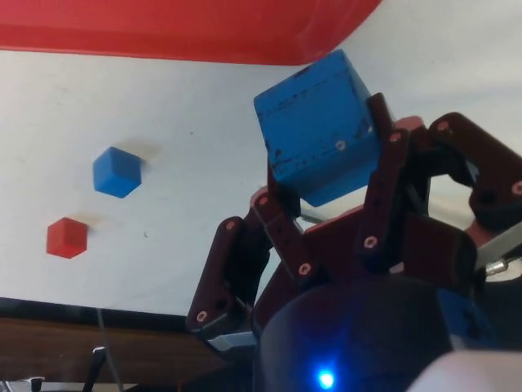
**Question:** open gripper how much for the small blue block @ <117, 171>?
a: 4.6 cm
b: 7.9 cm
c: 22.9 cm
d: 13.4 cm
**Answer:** a

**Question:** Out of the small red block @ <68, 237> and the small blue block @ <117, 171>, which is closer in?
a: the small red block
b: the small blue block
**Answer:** b

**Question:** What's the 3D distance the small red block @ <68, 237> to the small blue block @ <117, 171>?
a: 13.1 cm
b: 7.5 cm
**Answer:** a

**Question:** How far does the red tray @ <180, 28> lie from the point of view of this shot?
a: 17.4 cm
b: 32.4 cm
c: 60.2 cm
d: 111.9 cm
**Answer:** b

